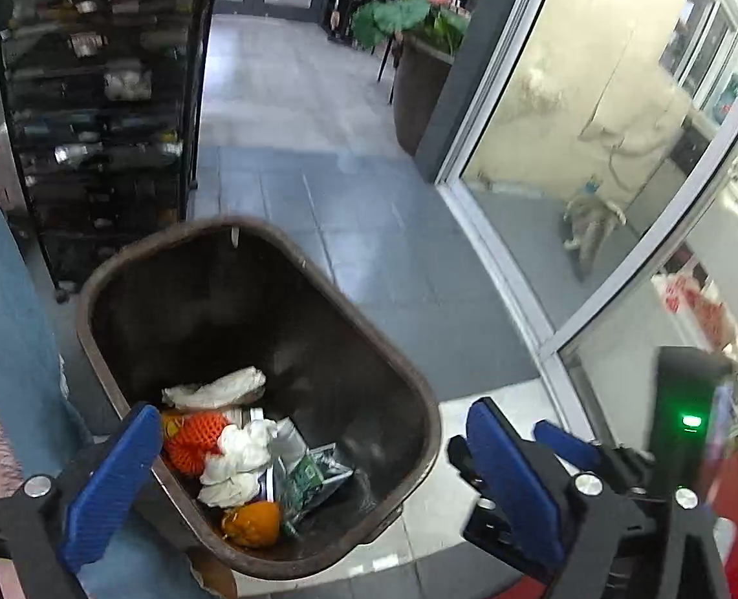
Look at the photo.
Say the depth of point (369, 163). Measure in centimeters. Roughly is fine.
153 centimetres

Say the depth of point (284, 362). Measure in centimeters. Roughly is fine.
45 centimetres

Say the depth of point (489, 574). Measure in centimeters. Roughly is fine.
69 centimetres

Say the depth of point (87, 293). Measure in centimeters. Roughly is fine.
26 centimetres

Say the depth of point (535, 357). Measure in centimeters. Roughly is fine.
112 centimetres

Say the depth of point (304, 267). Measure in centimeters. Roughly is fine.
35 centimetres

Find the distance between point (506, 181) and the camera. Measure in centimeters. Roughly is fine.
158 centimetres

